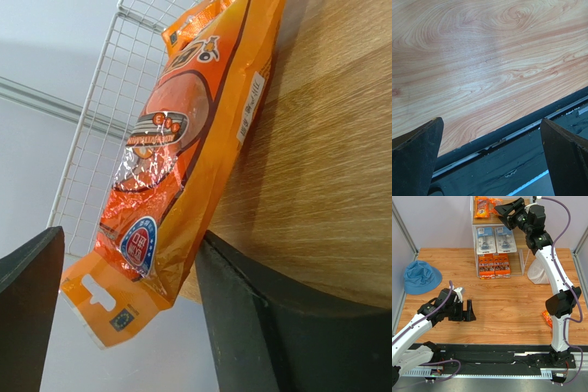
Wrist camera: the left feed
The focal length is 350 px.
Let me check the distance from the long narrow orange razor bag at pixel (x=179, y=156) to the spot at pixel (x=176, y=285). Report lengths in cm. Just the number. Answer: 4.8
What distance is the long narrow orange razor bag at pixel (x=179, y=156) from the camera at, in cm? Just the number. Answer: 13.3
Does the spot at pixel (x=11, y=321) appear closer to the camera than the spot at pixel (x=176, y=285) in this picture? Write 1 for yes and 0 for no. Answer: 1
